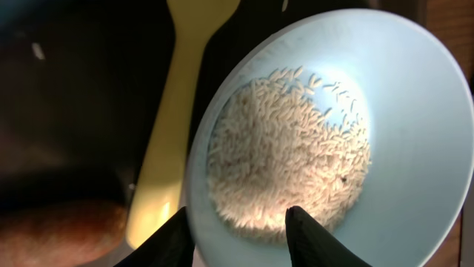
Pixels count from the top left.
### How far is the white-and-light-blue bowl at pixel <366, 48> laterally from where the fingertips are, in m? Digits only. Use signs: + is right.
+0.052

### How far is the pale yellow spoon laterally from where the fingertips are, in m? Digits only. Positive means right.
-0.015

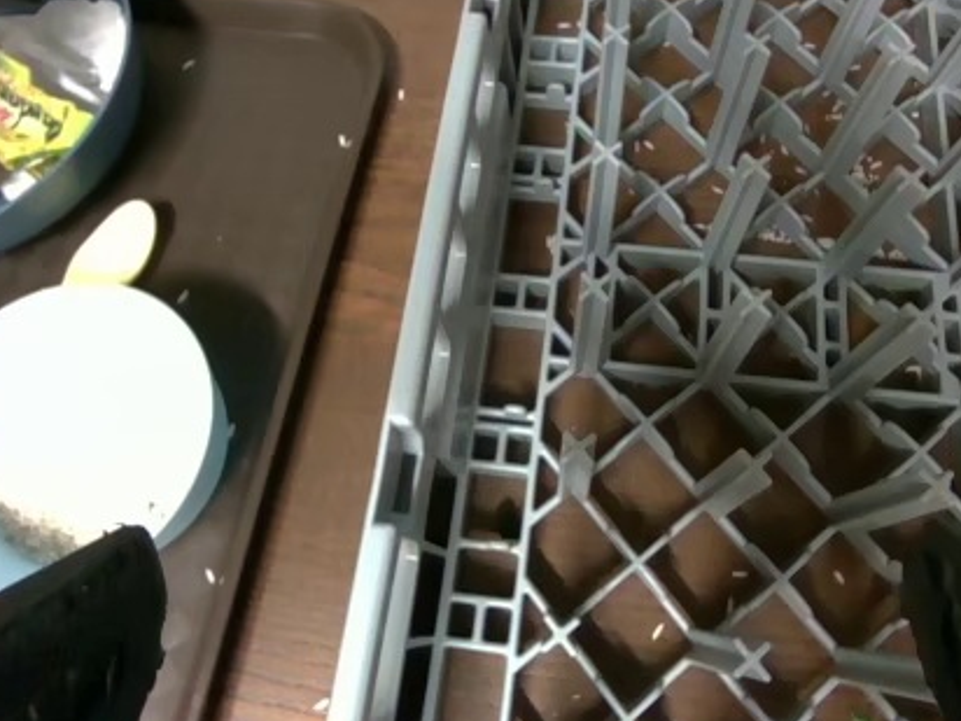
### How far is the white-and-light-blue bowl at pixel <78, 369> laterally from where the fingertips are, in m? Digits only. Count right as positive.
-0.190

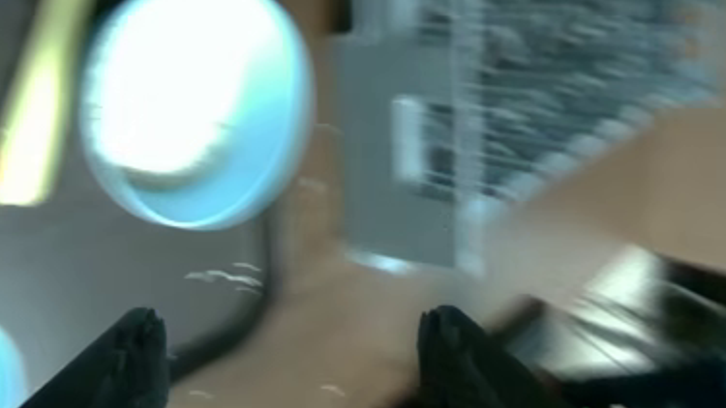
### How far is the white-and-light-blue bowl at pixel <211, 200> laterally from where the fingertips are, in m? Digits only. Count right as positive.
-0.038

